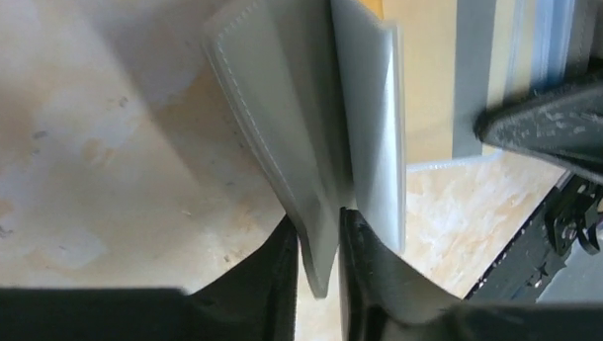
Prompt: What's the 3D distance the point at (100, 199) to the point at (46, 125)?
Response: The 3D distance between the point at (100, 199) and the point at (46, 125) comes to 2.7 centimeters.

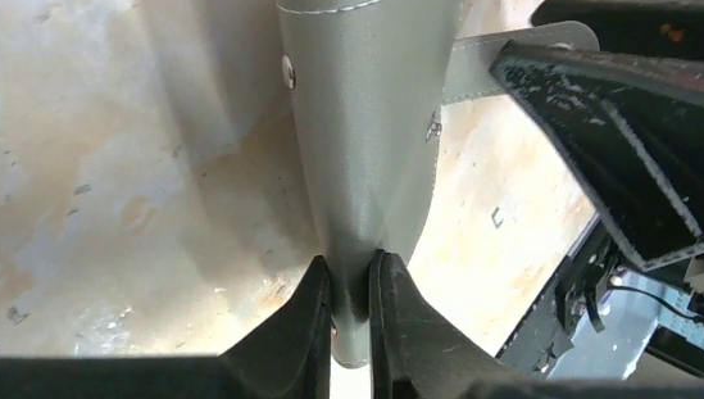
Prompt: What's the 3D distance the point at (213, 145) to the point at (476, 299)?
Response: The 3D distance between the point at (213, 145) and the point at (476, 299) comes to 20.2 centimeters.

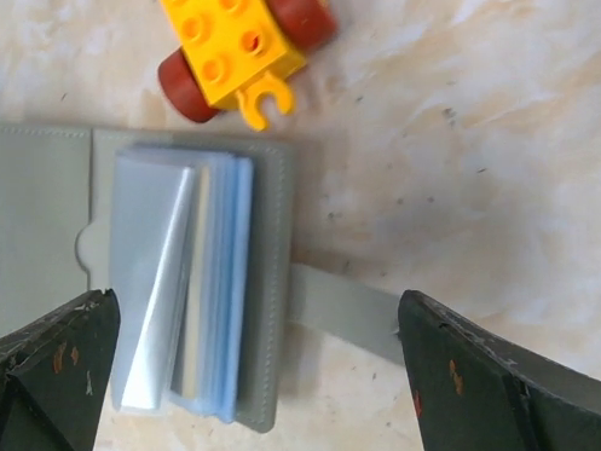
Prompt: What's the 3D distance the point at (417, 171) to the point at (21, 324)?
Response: The 3D distance between the point at (417, 171) and the point at (21, 324) comes to 18.5 centimeters.

